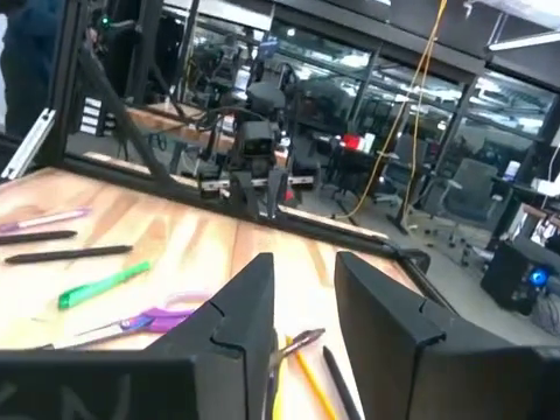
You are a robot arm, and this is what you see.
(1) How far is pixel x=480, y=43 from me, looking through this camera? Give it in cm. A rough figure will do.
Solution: approx. 438 cm
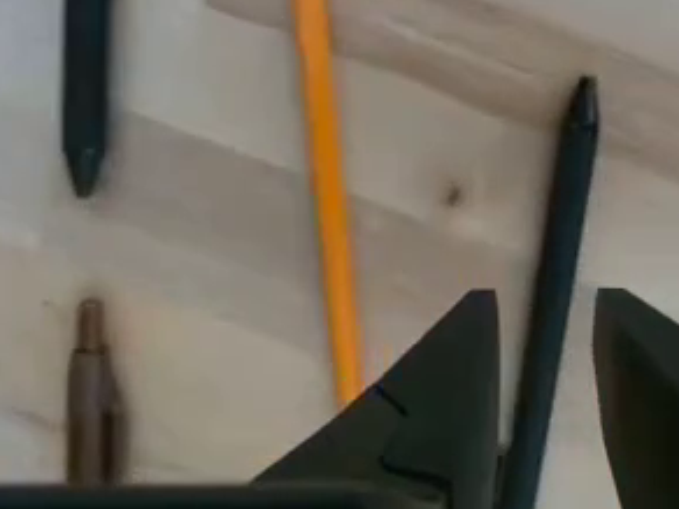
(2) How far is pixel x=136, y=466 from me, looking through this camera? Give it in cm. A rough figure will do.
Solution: approx. 22 cm
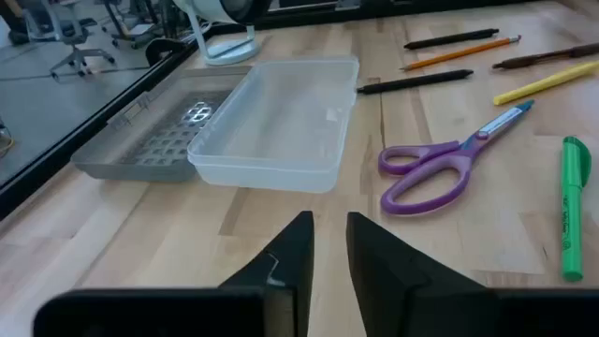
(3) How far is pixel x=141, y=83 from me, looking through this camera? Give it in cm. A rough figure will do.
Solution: approx. 47 cm
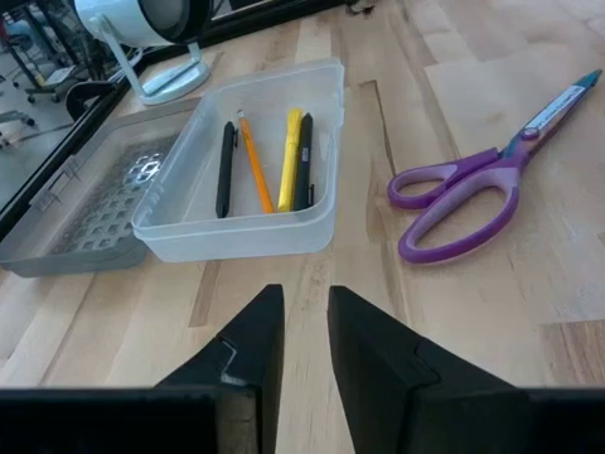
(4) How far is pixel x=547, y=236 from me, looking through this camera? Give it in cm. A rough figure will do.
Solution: approx. 22 cm
